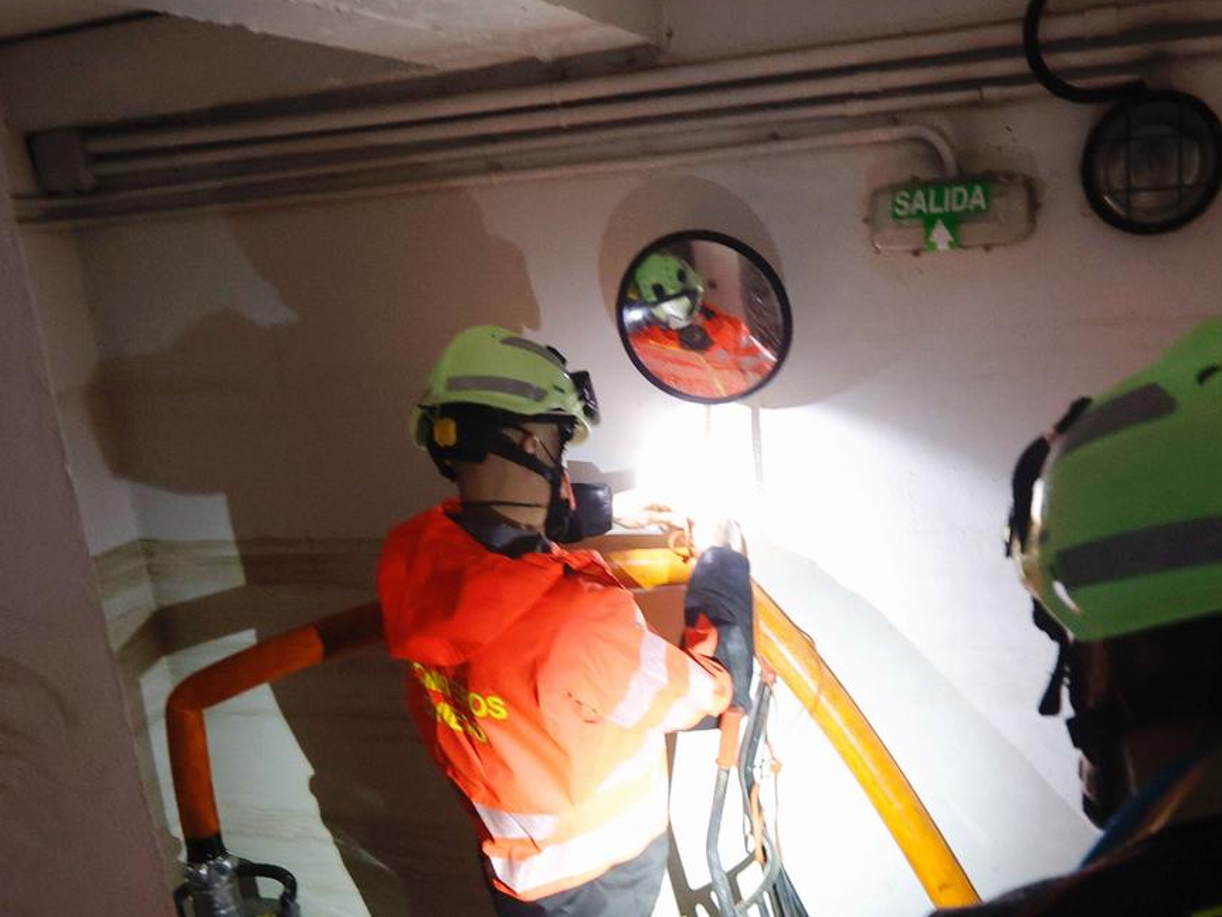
Camera distance of the firefighter wearing green helmet @ x=559, y=724?
[a] 3.5 ft [b] 0.9 ft [c] 6.7 ft [d] 1.8 ft
[c]
